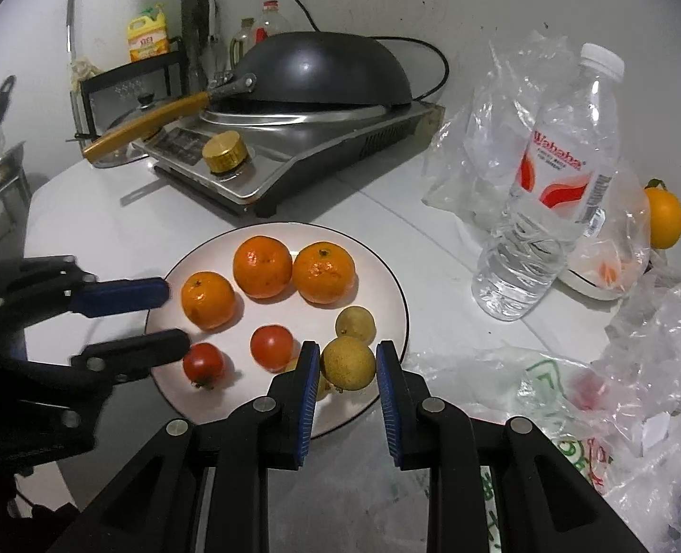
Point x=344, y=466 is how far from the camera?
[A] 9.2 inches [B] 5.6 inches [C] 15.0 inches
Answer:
[B]
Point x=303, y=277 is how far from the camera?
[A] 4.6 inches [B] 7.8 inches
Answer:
[B]
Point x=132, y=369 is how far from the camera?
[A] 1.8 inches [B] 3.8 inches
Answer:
[B]
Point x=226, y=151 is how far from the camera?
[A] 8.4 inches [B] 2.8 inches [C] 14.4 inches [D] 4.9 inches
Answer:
[A]
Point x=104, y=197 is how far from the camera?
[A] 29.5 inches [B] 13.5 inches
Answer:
[B]
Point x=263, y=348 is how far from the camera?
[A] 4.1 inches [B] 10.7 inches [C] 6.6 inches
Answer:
[C]
